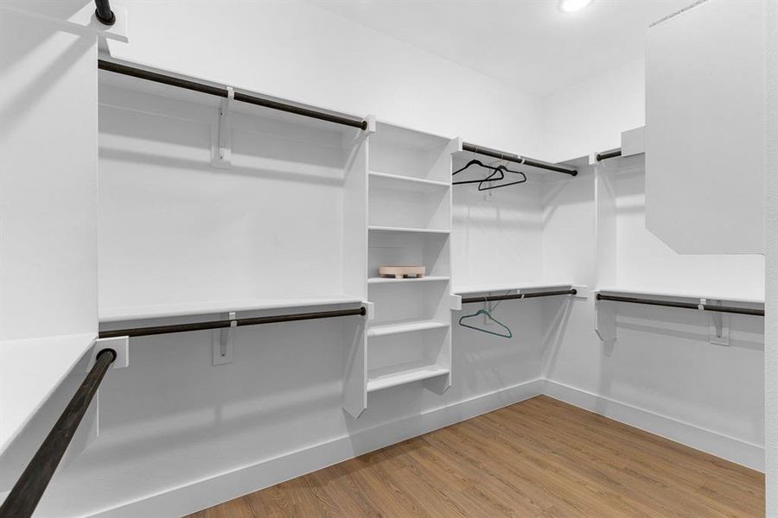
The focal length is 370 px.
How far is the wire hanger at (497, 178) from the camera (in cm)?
296.1
